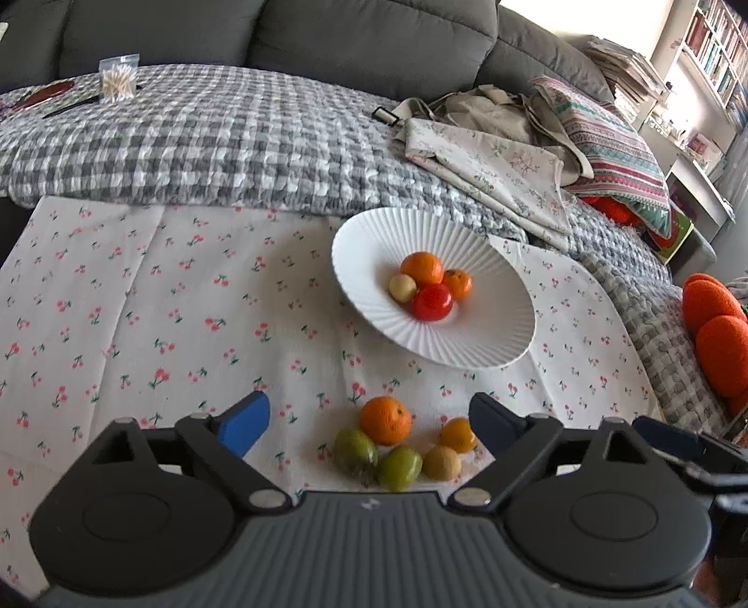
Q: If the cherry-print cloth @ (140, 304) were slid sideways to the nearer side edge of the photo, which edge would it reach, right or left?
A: left
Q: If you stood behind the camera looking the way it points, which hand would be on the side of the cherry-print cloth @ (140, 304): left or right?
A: left
